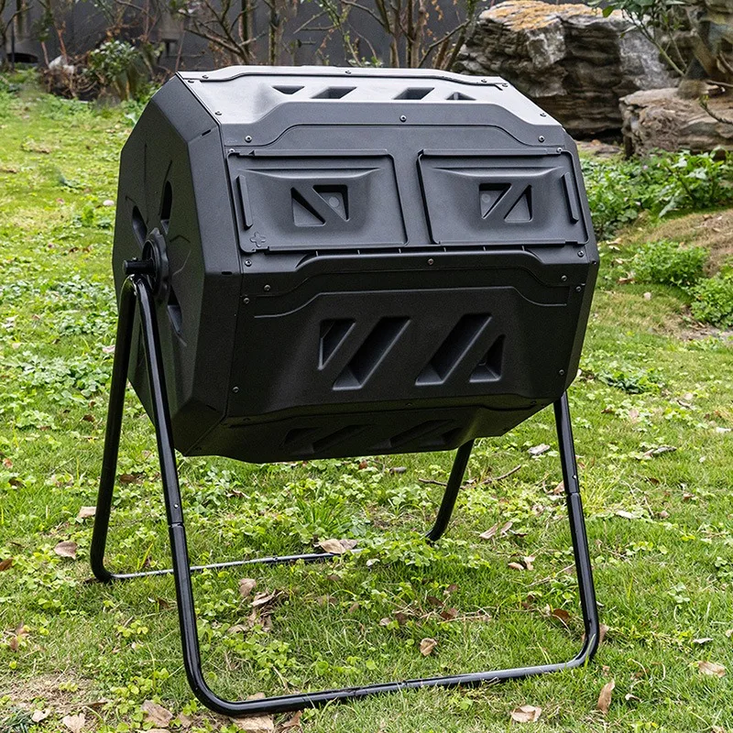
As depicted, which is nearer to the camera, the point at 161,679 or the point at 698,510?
the point at 161,679

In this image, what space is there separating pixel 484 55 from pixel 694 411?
721 cm

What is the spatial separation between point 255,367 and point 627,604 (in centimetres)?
159

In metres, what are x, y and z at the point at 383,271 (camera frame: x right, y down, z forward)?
(0.04, -0.22, 2.37)

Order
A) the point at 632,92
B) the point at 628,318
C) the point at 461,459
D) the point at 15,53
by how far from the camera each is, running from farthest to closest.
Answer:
the point at 15,53 → the point at 632,92 → the point at 628,318 → the point at 461,459

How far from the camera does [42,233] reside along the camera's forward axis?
312 inches

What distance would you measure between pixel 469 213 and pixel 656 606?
154 centimetres

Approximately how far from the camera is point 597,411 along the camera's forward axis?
5082mm

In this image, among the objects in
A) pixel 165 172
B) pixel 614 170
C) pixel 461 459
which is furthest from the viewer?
pixel 614 170

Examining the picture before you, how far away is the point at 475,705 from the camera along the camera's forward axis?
2709mm

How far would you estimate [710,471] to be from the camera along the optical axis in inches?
171

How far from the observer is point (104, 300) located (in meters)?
6.41

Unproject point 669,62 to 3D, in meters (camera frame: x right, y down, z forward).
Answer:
(2.74, -2.75, 9.05)

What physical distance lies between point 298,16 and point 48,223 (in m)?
5.88

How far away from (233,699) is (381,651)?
482 millimetres

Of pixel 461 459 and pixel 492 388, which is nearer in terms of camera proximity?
pixel 492 388

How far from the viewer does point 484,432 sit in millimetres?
2893

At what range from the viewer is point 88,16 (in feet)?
44.5

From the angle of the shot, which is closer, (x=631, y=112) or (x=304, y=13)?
(x=631, y=112)

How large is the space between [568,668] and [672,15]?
7502mm

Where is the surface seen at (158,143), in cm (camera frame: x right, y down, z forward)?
(-54, -58, 258)

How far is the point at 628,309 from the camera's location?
695cm

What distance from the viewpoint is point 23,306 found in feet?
20.5
